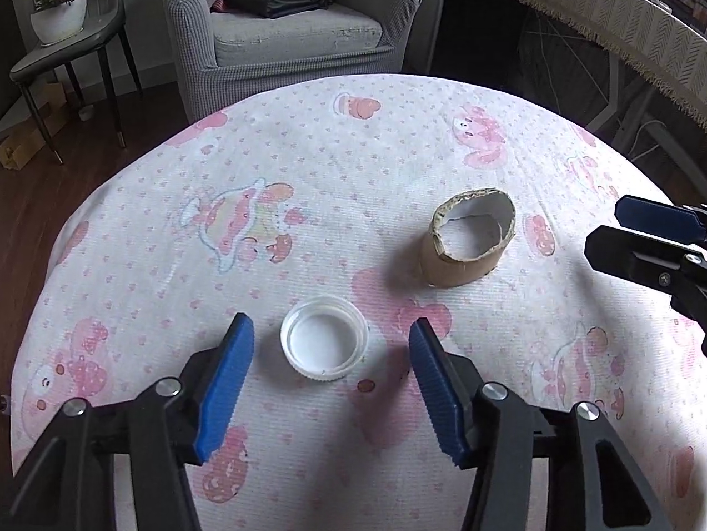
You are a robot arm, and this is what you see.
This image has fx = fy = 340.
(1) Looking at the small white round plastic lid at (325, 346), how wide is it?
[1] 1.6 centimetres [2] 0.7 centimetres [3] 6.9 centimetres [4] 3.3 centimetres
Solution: 4
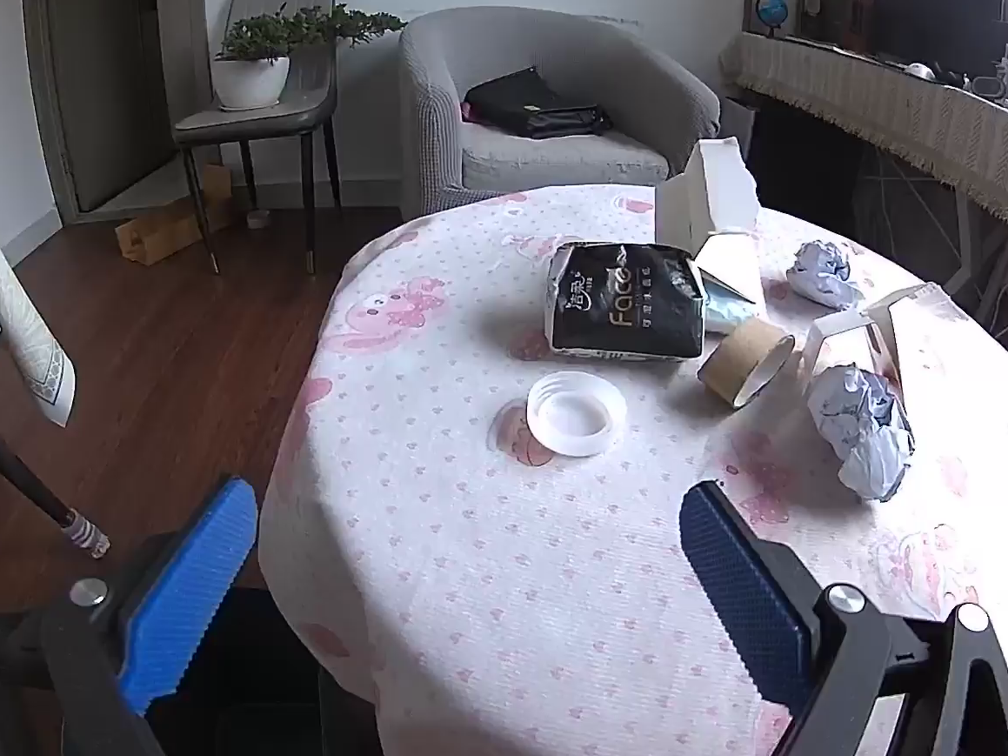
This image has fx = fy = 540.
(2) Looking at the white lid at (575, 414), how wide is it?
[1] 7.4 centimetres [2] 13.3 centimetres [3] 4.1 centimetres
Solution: 3
